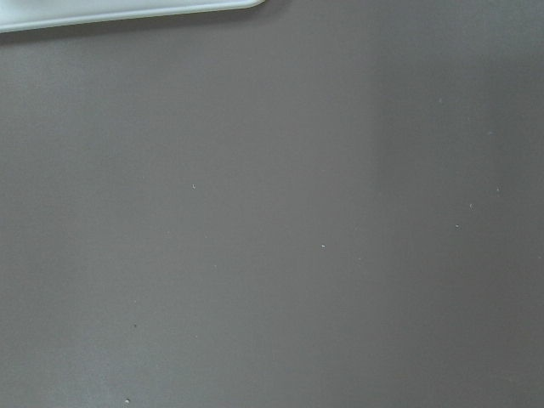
The surface at 527,155 sits 317 millimeters from the camera.
The z-distance from the camera to the surface at 134,180 is 321 millimeters.
The surface at 143,31 is at a depth of 320 millimeters.
Going straight from the surface at 143,31 to the surface at 527,155 covers 326 millimeters.
From the viewpoint of this photo, the surface at 77,71 is 321 millimeters away.
